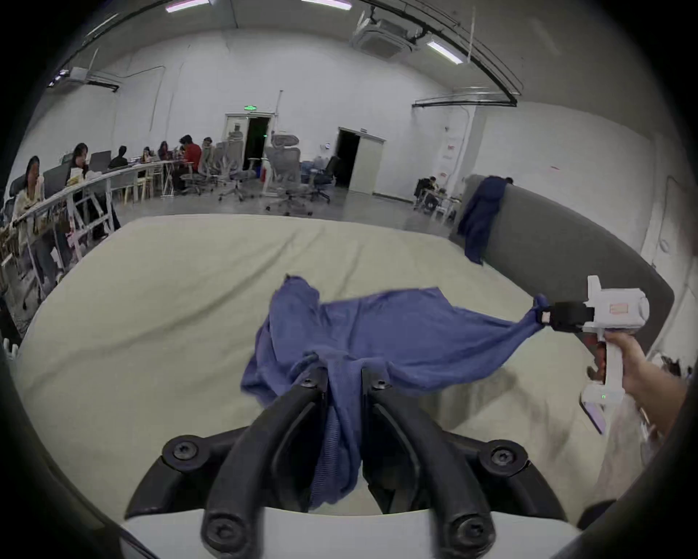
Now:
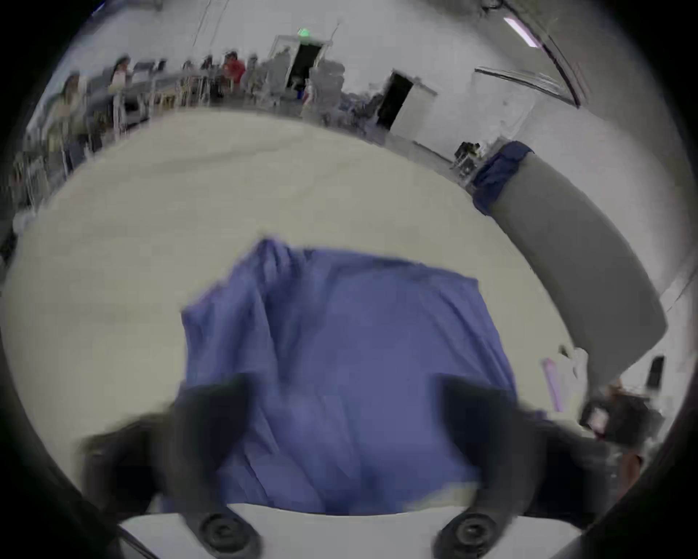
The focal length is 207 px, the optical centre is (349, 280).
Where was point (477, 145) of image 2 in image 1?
[432, 179]
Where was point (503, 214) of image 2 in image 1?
[498, 257]
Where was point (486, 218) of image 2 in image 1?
[484, 267]
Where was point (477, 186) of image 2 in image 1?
[466, 236]
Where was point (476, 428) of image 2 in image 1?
on the gripper
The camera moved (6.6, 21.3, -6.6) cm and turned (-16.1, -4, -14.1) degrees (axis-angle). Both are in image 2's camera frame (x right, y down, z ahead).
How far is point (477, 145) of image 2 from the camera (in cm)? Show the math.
In image 1: (432, 179)
Lens distortion: too large to triangulate
Depth ≈ 476.4 cm
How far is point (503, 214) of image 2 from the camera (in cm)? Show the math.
In image 1: (498, 257)
Lens distortion: too large to triangulate
Depth ≈ 95.2 cm
